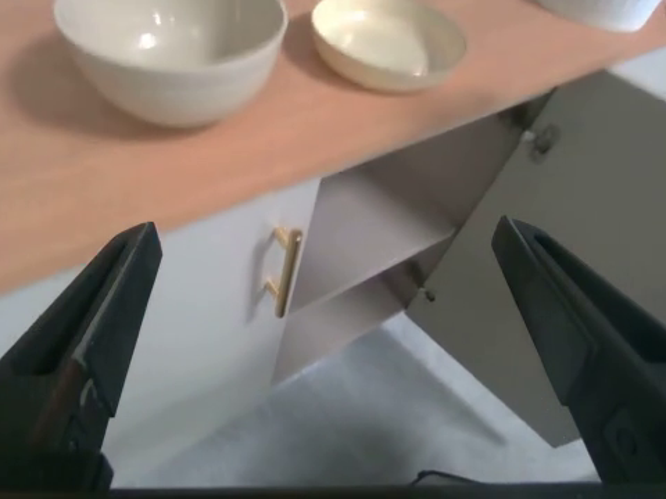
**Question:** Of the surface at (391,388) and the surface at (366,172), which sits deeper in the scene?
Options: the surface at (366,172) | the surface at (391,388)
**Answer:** the surface at (391,388)

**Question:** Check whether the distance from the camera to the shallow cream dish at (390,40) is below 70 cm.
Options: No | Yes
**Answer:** Yes

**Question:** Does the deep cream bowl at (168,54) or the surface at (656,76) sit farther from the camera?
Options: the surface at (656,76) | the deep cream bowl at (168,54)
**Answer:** the surface at (656,76)

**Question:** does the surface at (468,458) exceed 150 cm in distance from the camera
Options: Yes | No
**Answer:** No

